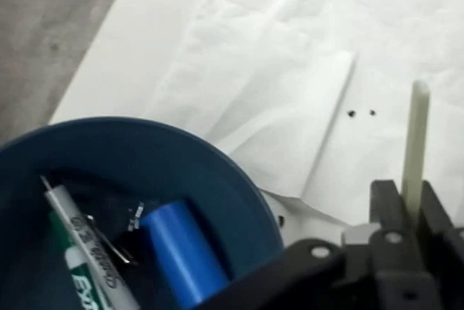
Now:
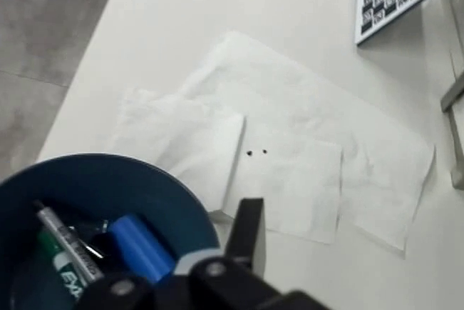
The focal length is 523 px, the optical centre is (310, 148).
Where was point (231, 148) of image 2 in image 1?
[328, 102]
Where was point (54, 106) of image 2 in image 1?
out of view
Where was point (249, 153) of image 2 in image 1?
[352, 113]
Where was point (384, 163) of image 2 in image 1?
out of view
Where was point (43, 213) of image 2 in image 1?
[52, 194]
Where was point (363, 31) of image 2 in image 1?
out of view
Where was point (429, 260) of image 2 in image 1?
out of view
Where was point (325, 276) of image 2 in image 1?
hidden
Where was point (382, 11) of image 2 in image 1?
out of view
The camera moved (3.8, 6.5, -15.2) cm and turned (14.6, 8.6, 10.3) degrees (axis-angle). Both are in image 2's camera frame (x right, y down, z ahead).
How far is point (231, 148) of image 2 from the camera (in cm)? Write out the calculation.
In image 1: (328, 102)
Lens distortion: small
With the camera's turn undone = (328, 102) rotated by (-14.6, -8.6, -10.3) degrees = (252, 241)
Disparity in y = 241 - 148 = 93 px
Pixels from centre = 241 - 148 = 93 px
Depth = (focal length × move down - pixels from centre × move ahead) / disparity = (523 × 6.5 - 93 × (-15.2)) / 93 = (3399.5 - (-1413.6)) / 93 = 4813.1 / 93 = 51.8 cm
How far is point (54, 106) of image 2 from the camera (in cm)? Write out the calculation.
In image 1: out of view, so can't triangulate
Depth by eye ≈ 143.1 cm
